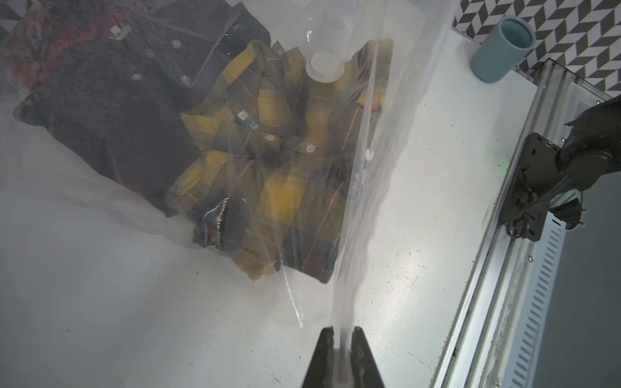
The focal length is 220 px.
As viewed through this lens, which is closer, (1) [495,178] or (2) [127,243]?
(2) [127,243]

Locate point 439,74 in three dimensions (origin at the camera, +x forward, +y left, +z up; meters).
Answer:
(0.430, -0.259, 0.223)

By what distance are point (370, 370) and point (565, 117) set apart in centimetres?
62.8

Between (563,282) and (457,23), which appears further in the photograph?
(457,23)

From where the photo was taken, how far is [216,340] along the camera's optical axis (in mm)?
273

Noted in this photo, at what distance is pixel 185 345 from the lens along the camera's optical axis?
0.889ft

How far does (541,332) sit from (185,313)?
0.50 metres

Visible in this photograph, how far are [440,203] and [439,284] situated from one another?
0.390 feet

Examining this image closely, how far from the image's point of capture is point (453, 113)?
40.4 cm

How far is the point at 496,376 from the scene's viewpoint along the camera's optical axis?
265 millimetres

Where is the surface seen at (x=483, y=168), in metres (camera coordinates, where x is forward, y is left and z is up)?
(0.373, -0.308, 0.042)

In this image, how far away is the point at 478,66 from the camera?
417mm

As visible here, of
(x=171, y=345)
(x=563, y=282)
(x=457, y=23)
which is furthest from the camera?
(x=457, y=23)

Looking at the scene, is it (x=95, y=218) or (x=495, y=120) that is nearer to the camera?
(x=95, y=218)

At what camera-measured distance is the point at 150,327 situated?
0.28 metres

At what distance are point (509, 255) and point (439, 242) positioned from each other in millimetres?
116

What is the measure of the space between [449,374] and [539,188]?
0.30 meters

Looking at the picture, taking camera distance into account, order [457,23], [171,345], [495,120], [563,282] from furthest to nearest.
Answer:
1. [457,23]
2. [495,120]
3. [563,282]
4. [171,345]

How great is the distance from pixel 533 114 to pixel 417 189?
1.011 feet

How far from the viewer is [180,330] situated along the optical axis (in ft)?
0.90

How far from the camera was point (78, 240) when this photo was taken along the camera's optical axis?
29.8 cm

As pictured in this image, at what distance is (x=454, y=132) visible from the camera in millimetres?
391

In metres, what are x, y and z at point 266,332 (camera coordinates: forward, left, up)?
(0.273, 0.055, -0.163)
